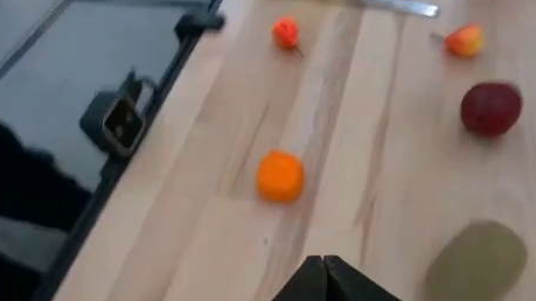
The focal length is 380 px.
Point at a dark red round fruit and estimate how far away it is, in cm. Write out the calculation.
Location: (491, 103)
Opposite edges: (491, 82), (491, 137)
Span in the image = 137 − 82 = 55 px
Actual span ≈ 4.4 cm
Depth = focal length × actual span ÷ span in the image = 380 × 4.4 ÷ 55 = 30.4 cm
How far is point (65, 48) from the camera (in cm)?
193.1
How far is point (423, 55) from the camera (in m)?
0.389
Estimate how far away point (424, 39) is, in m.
0.402
